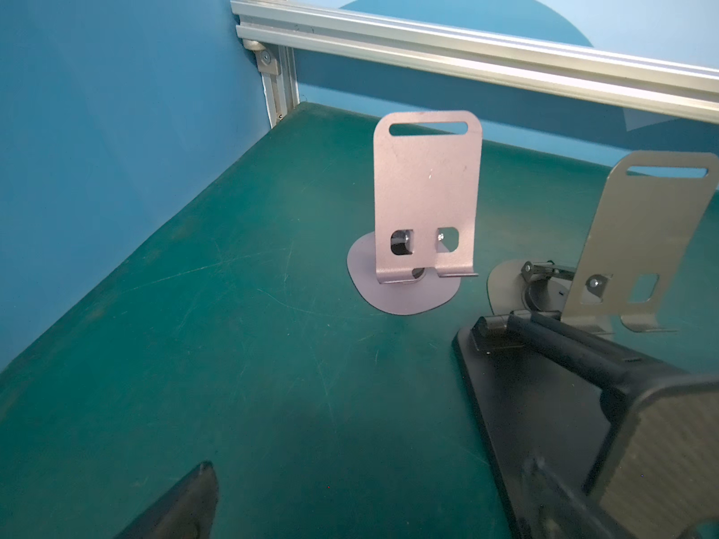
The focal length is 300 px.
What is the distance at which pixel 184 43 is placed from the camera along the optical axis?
0.30 metres

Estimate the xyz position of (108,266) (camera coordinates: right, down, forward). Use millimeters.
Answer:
(-203, -1, 250)

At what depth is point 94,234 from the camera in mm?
237

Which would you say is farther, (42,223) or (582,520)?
(42,223)

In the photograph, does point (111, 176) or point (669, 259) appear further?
point (111, 176)

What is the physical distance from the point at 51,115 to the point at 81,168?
0.03 meters

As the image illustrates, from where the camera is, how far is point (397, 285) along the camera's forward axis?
218 millimetres

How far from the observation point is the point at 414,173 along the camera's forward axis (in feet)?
0.54

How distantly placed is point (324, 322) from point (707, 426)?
169 mm

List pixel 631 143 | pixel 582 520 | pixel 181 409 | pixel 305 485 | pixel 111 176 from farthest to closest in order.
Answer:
pixel 631 143
pixel 111 176
pixel 181 409
pixel 305 485
pixel 582 520

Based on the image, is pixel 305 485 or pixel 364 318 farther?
pixel 364 318

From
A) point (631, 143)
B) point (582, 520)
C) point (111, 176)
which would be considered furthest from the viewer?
point (631, 143)

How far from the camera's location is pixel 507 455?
0.14 meters

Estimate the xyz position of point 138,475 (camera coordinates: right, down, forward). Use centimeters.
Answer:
(-10.6, 9.2, 13.8)

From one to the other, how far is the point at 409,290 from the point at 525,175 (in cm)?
20.4

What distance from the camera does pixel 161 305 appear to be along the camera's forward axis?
0.20 m

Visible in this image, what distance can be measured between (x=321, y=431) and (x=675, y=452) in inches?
5.38

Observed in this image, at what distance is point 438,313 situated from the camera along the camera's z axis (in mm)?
205

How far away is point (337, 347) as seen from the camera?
0.18 metres

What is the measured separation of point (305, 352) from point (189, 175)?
9.34 inches

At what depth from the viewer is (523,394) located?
6.46 inches

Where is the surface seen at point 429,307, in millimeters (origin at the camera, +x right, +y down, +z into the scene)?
(49, 26, 207)

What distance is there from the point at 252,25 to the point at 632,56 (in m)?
0.36
